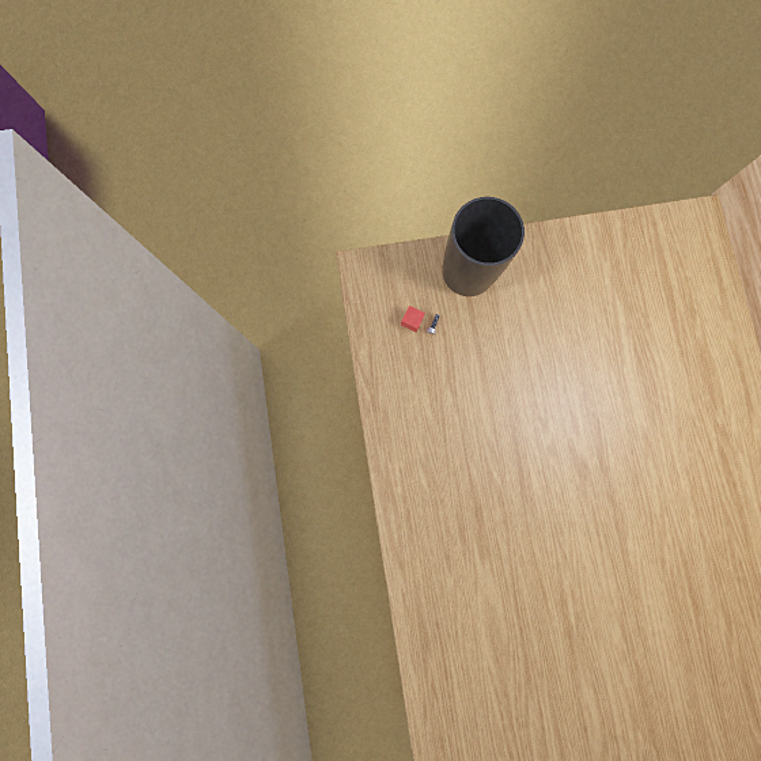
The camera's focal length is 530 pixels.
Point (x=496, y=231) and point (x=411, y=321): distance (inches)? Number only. 9
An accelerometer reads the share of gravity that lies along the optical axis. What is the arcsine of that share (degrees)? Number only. 82
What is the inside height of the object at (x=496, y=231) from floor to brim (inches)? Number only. 8
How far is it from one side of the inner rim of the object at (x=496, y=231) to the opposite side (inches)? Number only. 4
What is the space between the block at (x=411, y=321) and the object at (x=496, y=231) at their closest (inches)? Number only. 3
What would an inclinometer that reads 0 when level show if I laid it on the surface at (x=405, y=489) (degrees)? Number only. 0
